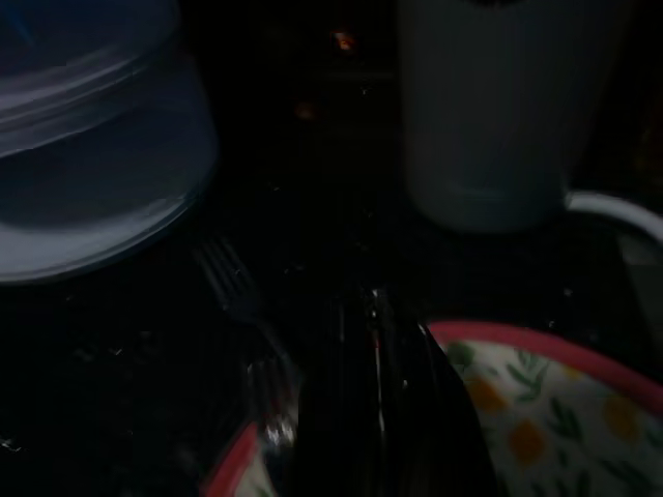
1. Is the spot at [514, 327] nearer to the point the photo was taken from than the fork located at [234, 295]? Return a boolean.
true
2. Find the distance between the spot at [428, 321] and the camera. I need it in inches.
The z-distance from the camera to the spot at [428, 321] is 9 inches.
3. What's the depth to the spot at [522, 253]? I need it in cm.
From where the picture was taken, the spot at [522, 253] is about 24 centimeters away.
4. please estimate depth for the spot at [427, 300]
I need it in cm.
In this image, the depth of the spot at [427, 300] is roughly 23 centimeters.
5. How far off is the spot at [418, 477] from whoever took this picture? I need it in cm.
The estimated depth of the spot at [418, 477] from the camera is 6 centimeters.
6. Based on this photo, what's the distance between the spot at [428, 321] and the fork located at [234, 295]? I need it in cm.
The real-world distance between the spot at [428, 321] and the fork located at [234, 295] is approximately 11 centimeters.
